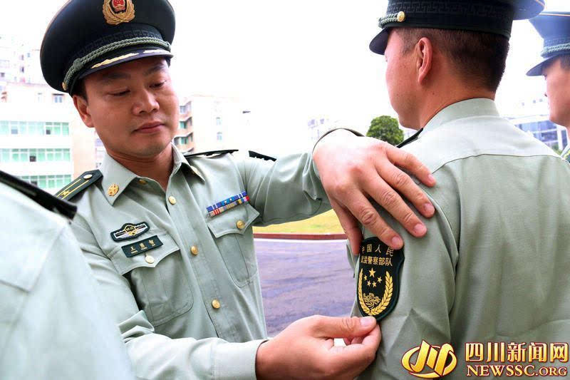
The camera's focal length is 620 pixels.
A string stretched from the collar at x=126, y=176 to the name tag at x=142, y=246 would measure 5.0 inches.
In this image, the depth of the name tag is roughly 38.6 inches.
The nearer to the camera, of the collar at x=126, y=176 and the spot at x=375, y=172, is the spot at x=375, y=172.
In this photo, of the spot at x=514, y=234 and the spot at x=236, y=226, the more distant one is the spot at x=236, y=226.
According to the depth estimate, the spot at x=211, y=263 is 40.9 inches from the camera.
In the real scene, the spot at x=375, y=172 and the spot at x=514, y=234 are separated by 7.5 inches, point to point.
